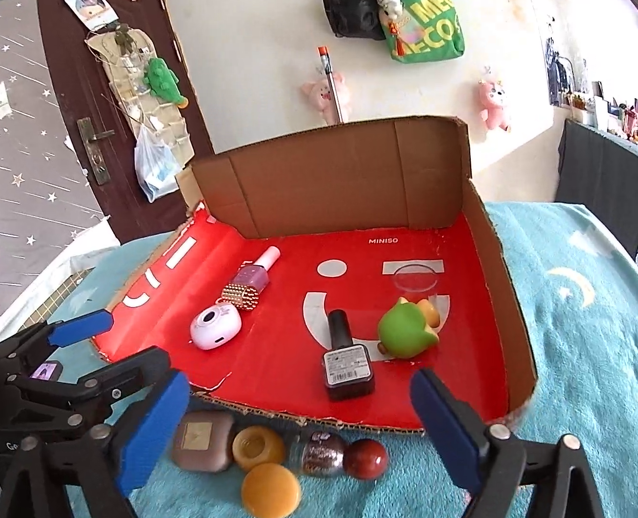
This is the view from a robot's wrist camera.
Out of the glittery bottle near (322,453) and the pink nail polish bottle near (256,274), which one is the farther away?
The pink nail polish bottle.
Depth reading at the cardboard box near (336,174)? (in inches)
Approximately 13.4 inches.
Range to the grey square case near (203,441)? (in inches)
Approximately 6.3 inches.
